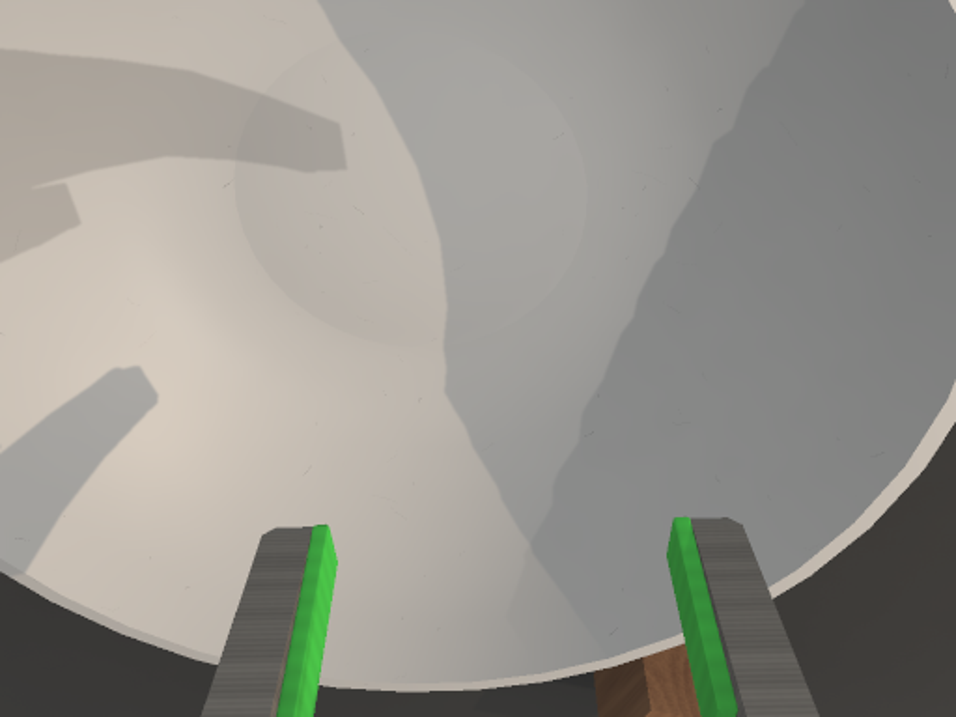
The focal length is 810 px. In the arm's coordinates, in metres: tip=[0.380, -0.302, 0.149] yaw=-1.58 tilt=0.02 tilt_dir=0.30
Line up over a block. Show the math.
Block: at (648, 688)
Going straight down, the gripper lands at: (494, 233)
Offset right in the image ≈ 0.038 m
Offset up in the image ≈ -0.132 m
Image right, in the arm's axes = (cos(yaw), sin(yaw)) = (cos(-1.58), sin(-1.58)) = (-0.009, -1.000)
Image up, in the arm's axes = (-sin(yaw), cos(yaw)) = (1.000, -0.009)
Move = offset right × image right + offset up × image up = 0.038 × (-0.009, -1.000) + (-0.132) × (1.000, -0.009) = (-0.132, -0.037) m
Target = tip + move = (0.380, -0.302) + (-0.132, -0.037) = (0.248, -0.339) m
Distance to move = √((-0.132)² + (-0.037)²) = 0.137 m
Lined up before the move (within 0.02 m)? 0.137 ≥ 0.02, so no
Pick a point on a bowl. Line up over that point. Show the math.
Bowl: at (463, 309)
Going straight down, the gripper lands at: (494, 233)
Offset right in the image ≈ -0.006 m
Offset up in the image ≈ -0.017 m
Image right, in the arm's axes = (cos(yaw), sin(yaw)) = (cos(-1.58), sin(-1.58)) = (-0.009, -1.000)
Image up, in the arm's axes = (-sin(yaw), cos(yaw)) = (1.000, -0.009)
Move = offset right × image right + offset up × image up = -0.006 × (-0.009, -1.000) + (-0.017) × (1.000, -0.009) = (-0.017, 0.006) m
Target = tip + move = (0.380, -0.302) + (-0.017, 0.006) = (0.363, -0.296) m
Distance to move = √((-0.017)² + 0.006²) = 0.018 m
Lined up before the move (within 0.02 m)? 0.018 < 0.02, so yes
